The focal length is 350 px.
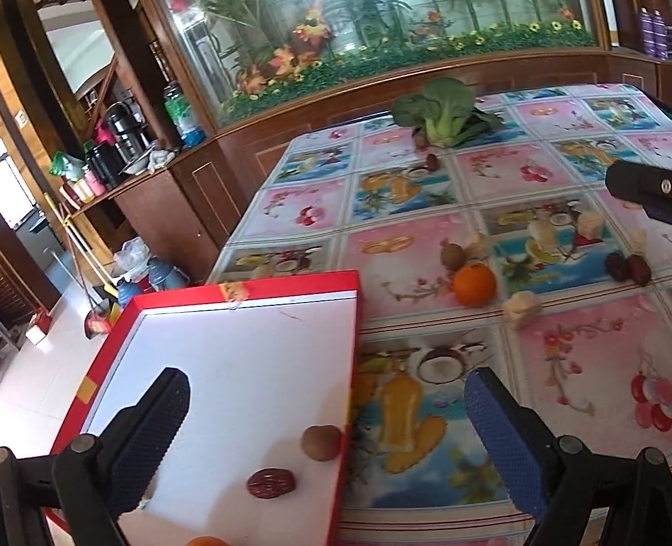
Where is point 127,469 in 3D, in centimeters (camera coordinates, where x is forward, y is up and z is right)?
(6.0, -4.6, -4.9)

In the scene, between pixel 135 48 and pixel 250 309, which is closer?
pixel 250 309

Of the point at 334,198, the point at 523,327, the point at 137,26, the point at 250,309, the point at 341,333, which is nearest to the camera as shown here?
the point at 523,327

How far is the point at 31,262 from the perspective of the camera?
96.47 inches

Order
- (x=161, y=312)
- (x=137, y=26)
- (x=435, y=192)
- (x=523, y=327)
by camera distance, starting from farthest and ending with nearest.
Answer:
(x=137, y=26) > (x=435, y=192) > (x=161, y=312) > (x=523, y=327)

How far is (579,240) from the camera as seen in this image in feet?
0.848

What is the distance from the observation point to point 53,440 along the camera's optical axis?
1255 mm

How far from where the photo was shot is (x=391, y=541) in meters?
0.144

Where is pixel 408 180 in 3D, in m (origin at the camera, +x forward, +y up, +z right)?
(0.433, 0.120, 0.094)

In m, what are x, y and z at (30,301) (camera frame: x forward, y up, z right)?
(2.456, -0.277, -3.074)

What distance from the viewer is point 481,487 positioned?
0.499 feet

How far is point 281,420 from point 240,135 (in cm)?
139.0

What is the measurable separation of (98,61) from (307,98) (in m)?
4.887

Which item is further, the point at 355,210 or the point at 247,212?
the point at 247,212

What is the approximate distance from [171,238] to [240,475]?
5.250 ft

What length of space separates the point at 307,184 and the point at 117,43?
1392 mm

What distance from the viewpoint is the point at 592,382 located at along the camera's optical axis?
0.553ft

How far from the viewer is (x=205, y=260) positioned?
5.374ft

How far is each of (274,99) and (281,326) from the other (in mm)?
1282

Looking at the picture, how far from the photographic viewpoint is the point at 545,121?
45.3 centimetres

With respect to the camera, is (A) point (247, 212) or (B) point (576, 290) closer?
(B) point (576, 290)

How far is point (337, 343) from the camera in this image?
0.265 m

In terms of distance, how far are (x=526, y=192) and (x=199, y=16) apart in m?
1.463
